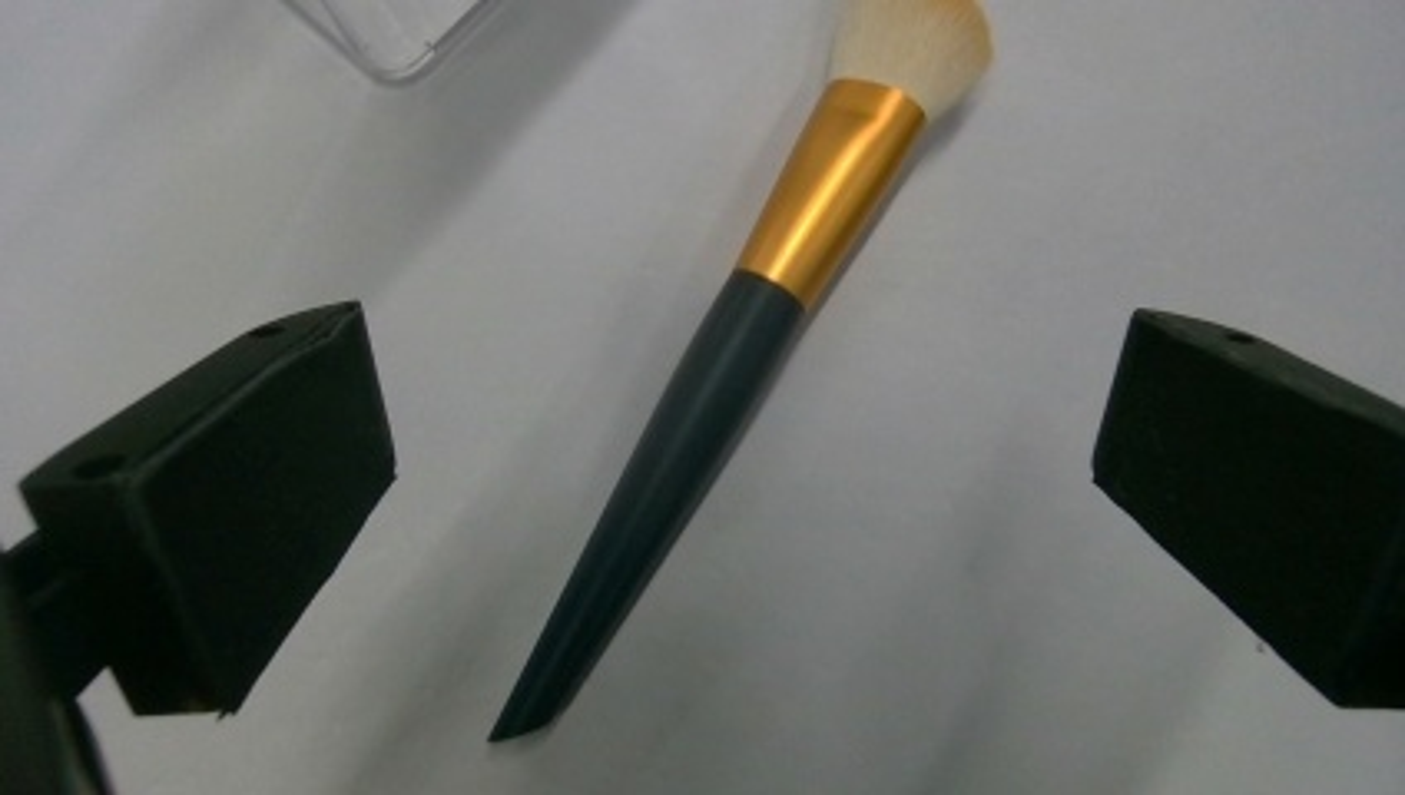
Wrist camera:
**Please work out how wide the brush handle at (733, 356) is. Report lengths in millimeters. Leave out the unit.**
14

**What's the biggest dimension of the brush handle at (733, 356)? Report lengths in millimeters. Leave out the unit.**
97

**Estimate the distance that separates the brush handle at (733, 356) and the makeup brush at (909, 57). Report lengths in millimeters. Leave out the unit.**
71

